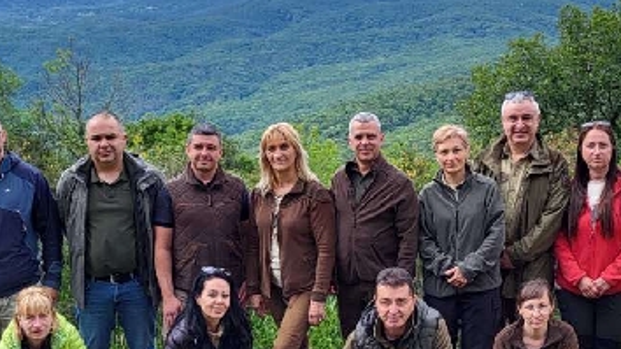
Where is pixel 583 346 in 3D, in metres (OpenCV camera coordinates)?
(1.77, 1.11, 6.30)

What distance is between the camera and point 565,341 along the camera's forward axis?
18.8 ft

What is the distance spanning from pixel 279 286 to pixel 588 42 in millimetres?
35398

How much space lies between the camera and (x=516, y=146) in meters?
6.21

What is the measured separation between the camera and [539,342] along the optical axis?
5705 millimetres

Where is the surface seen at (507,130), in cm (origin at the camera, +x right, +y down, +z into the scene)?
(124, -28, 619)

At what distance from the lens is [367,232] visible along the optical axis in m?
6.11

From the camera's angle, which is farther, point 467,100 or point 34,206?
point 467,100

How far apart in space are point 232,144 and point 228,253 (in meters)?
37.2

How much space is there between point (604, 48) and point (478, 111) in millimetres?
5616

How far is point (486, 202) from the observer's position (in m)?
6.03

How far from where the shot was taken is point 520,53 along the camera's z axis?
133 ft

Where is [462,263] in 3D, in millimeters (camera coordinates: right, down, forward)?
(925, 544, 5985)

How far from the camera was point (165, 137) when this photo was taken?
44.9m

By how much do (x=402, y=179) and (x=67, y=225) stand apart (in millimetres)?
2169

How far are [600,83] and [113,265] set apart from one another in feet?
111

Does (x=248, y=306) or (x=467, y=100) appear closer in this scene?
(x=248, y=306)

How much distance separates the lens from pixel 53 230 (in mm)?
6520

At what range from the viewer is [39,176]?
6458mm

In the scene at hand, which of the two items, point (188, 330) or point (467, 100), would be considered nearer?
point (188, 330)

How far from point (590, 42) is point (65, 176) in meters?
35.6
